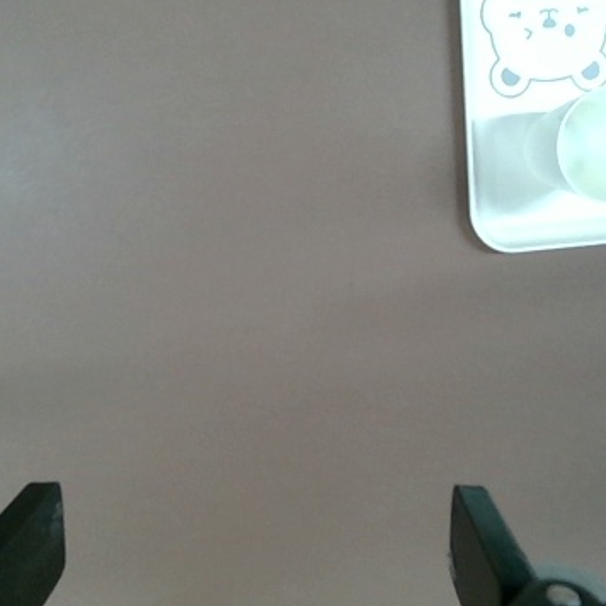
<question>For a student exercise: find the displacement, in the gripper frame, from the fingertips to the cup near (601,145).
[1] 23.9 cm to the right; 12.8 cm down; 34.5 cm forward
[2] 23.9 cm to the right; 12.8 cm up; 34.5 cm forward
[3] 23.9 cm to the left; 12.8 cm down; 34.5 cm forward
[4] 23.9 cm to the left; 12.8 cm up; 34.5 cm forward</question>
<answer>[2] 23.9 cm to the right; 12.8 cm up; 34.5 cm forward</answer>
